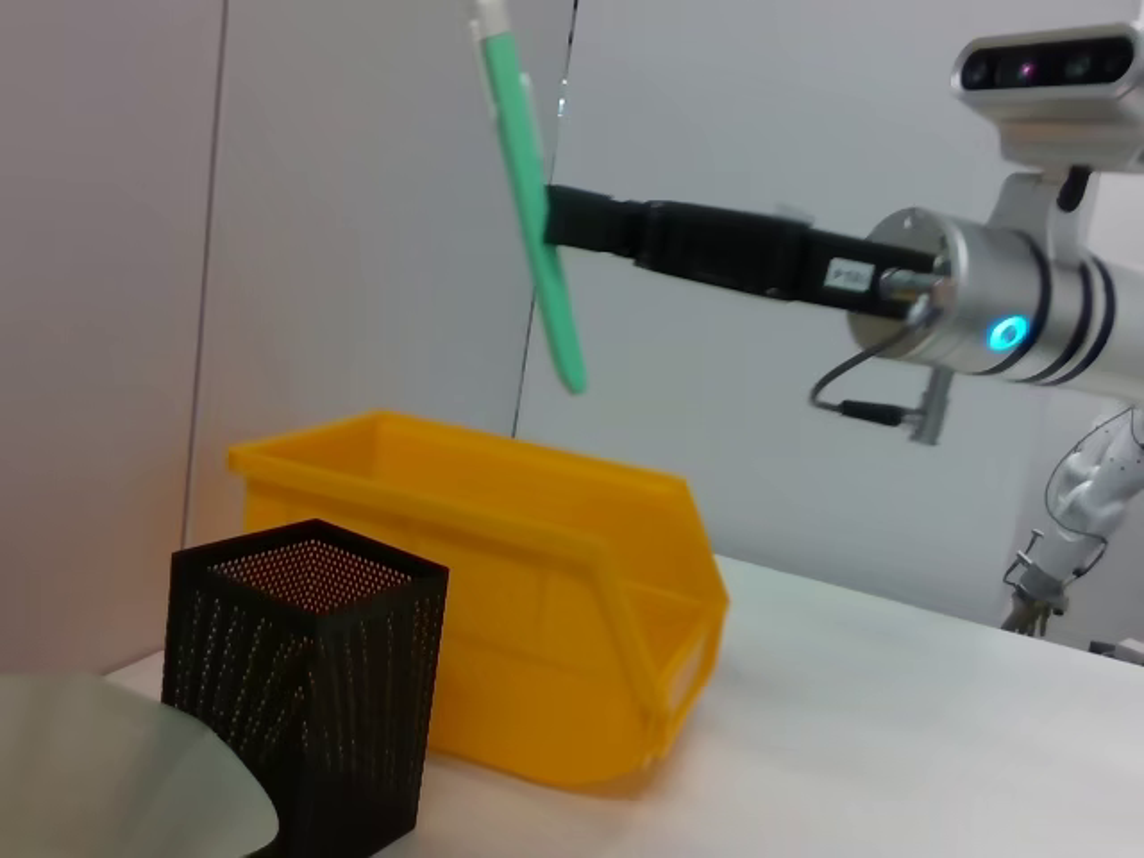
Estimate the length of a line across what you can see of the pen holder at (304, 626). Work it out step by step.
Actual size ≈ 9.6 cm
Opposite edges: (165, 678), (432, 699)
Size in pixels = sqrt((432 - 165)^2 + (699 - 678)^2) = 268 px
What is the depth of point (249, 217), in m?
0.546
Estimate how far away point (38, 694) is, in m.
0.392
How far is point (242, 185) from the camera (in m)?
0.535
